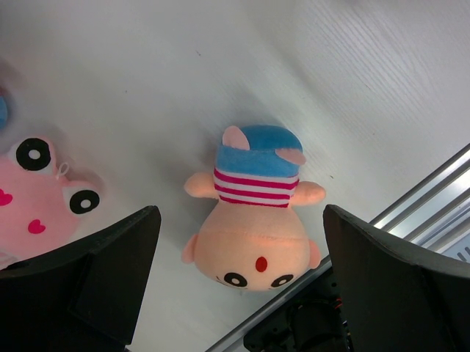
Counting only the direction the gripper points, the pink toy @ 252,245 is ahead of the jaw tips by 3.4 cm.
Centering the tool tip on the pink-faced toy @ 42,205 calls for a sideways translation of 18.9 cm to the left.
The lateral offset of the pink toy @ 252,245 from the gripper fingertips is 1.0 cm to the right.
In camera coordinates, the pink-faced toy @ 42,205 has a depth of 27.1 cm.
